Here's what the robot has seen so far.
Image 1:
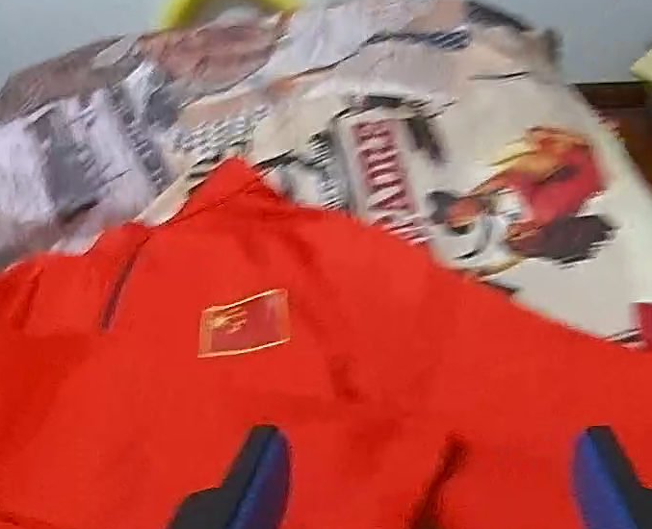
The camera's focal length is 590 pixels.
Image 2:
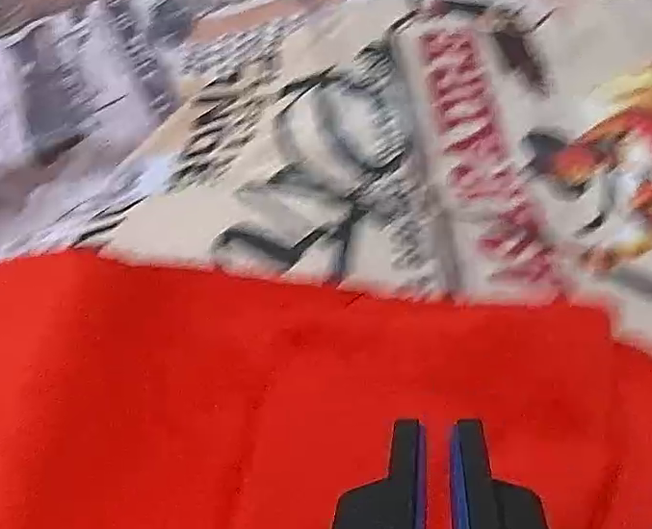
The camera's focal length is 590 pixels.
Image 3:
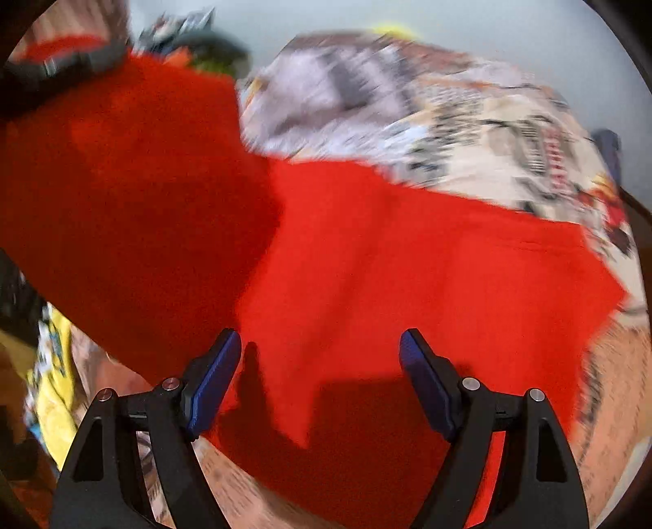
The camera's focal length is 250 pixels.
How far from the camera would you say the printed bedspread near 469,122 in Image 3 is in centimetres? The depth of the printed bedspread near 469,122 in Image 3 is 27.6 centimeters.
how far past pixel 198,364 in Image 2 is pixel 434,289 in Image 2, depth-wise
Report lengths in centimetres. Compared with pixel 198,364 in Image 2, pixel 434,289 in Image 2 is farther from the lens by 4.1 centimeters.
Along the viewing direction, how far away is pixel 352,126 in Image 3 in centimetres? Pixel 352,126 in Image 3 lies at roughly 36.1 centimeters from the camera.
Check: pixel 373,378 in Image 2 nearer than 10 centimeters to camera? no
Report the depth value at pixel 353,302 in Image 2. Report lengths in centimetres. The distance between the lens and pixel 353,302 in Image 2 is 21.4 centimeters.
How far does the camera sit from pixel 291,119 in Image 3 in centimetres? The camera is separated from pixel 291,119 in Image 3 by 36.8 centimeters.
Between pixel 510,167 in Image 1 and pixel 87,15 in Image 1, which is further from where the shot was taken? In terms of distance to the camera, between pixel 87,15 in Image 1 and pixel 510,167 in Image 1 the larger belongs to pixel 87,15 in Image 1.
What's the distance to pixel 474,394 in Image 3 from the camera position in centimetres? Pixel 474,394 in Image 3 appears at a camera distance of 6.2 centimeters.
